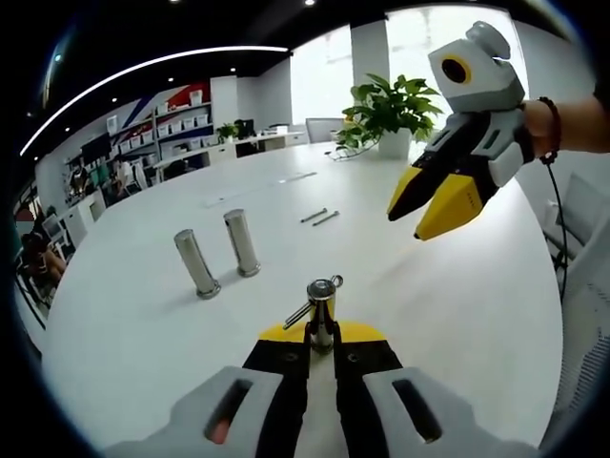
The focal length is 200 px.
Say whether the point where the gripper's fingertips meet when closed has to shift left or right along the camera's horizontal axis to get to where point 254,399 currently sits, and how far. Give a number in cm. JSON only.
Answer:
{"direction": "left", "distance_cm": 2.3}

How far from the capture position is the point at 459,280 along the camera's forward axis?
166 millimetres

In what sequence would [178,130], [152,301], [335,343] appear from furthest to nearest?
[178,130] > [152,301] > [335,343]

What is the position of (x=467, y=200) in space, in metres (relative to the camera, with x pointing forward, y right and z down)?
(0.095, 0.089, -0.019)

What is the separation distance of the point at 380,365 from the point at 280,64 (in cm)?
543.9

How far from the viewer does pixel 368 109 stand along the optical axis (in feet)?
2.107

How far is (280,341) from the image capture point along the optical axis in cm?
8.0

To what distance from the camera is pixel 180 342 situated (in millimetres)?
118

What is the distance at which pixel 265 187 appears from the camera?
43.8cm

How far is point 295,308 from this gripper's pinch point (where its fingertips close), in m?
0.046

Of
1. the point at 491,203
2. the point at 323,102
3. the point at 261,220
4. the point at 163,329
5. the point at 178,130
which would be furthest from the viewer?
the point at 178,130

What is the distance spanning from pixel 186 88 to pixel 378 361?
6.016 meters

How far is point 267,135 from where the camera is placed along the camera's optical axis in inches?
130.75

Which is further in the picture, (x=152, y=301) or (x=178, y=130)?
(x=178, y=130)

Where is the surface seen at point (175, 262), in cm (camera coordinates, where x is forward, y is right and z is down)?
(20.9, -18.2, 3.8)

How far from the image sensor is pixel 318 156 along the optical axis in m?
0.755

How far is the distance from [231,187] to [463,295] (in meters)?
0.509

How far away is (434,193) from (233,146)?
2941 mm

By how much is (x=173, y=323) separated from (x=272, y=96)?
5.453 m

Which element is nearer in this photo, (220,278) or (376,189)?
(220,278)

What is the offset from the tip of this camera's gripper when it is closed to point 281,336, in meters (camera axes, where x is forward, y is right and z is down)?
(-0.031, -0.021, -0.010)

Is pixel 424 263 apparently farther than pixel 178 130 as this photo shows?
No

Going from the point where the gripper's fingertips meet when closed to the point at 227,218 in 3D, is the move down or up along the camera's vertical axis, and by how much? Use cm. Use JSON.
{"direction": "up", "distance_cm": 7.1}

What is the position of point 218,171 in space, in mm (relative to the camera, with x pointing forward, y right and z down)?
(675, -378, -232)

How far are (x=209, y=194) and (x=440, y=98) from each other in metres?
2.553

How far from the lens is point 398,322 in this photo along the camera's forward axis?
13.8 centimetres

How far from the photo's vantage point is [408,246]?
22.3cm
